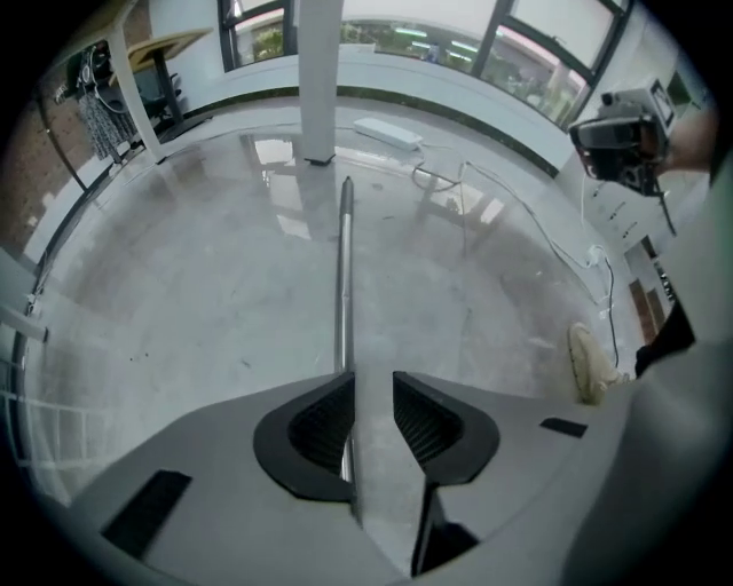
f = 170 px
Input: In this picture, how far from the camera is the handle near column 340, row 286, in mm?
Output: 197 mm.
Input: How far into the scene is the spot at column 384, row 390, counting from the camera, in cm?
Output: 16.0 cm, roughly.
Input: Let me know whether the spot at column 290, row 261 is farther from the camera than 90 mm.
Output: Yes
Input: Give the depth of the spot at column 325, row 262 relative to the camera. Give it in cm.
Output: Looks like 20.9 cm.
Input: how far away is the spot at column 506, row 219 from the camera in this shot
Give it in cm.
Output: I'd estimate 32.7 cm.
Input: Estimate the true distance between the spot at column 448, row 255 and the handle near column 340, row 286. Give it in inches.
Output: Roughly 6.5 in.
